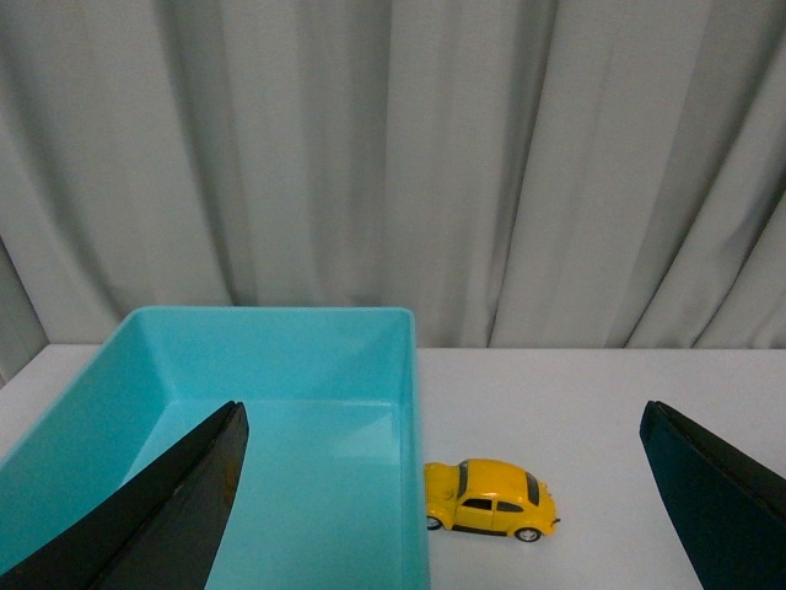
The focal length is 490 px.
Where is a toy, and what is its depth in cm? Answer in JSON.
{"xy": [491, 499], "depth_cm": 33.9}
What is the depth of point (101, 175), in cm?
43.9
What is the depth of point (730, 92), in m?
0.406
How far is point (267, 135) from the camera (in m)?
0.407
